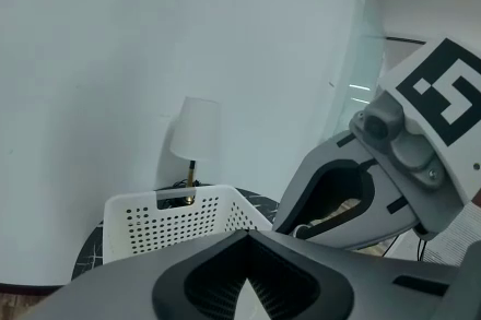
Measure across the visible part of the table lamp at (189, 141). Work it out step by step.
Physical span: about 13.9 cm
Edges: (173, 137), (218, 148)
Apparent span = sqrt((218 - 173)^2 + (148 - 137)^2) = 46 px
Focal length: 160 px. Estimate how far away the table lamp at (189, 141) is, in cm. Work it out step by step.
Distance = focal length * physical span / apparent span = 160 * 13.9 / 46 = 48.3 cm
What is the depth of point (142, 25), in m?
0.392
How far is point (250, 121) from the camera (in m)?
0.769
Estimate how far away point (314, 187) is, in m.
0.127
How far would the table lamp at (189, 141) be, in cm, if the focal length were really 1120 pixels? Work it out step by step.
Distance = focal length * physical span / apparent span = 1120 * 13.9 / 46 = 338.4 cm
